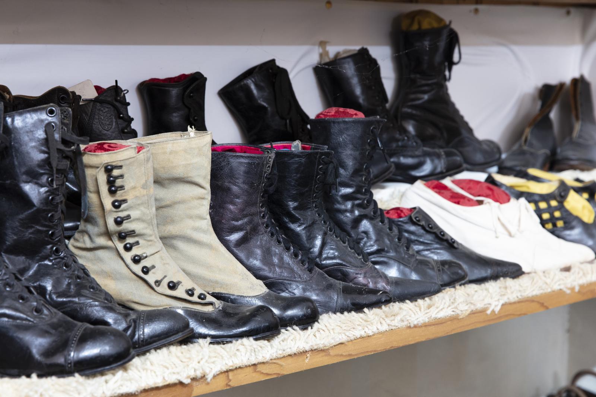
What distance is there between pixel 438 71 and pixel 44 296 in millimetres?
1118

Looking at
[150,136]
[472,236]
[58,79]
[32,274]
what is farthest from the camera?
[472,236]

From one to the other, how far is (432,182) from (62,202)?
827 millimetres

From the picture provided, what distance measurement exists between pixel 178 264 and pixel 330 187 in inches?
12.7

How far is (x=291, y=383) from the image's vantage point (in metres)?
1.11

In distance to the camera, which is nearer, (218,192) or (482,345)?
(218,192)

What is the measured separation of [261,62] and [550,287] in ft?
2.44

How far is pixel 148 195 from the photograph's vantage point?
747mm

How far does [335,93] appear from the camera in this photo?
132 centimetres

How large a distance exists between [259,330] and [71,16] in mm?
656

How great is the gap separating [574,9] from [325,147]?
1.39 m

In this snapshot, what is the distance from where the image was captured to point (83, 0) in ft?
3.37

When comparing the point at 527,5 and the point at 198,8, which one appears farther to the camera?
the point at 527,5

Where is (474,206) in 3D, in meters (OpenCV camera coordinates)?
(0.38, 0.02, 1.23)

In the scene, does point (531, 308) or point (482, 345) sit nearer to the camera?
point (531, 308)

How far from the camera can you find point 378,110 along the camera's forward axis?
4.38 feet

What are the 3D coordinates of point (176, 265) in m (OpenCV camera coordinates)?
(-0.16, 0.09, 0.78)

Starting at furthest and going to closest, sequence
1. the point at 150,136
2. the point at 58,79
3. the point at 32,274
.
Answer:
1. the point at 58,79
2. the point at 150,136
3. the point at 32,274

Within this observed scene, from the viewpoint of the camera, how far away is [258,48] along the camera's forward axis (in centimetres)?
124

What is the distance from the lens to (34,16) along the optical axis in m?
0.99

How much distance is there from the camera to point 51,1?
99cm

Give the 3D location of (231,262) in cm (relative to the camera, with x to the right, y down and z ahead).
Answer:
(-10, 9, 83)

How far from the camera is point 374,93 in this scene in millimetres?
1330
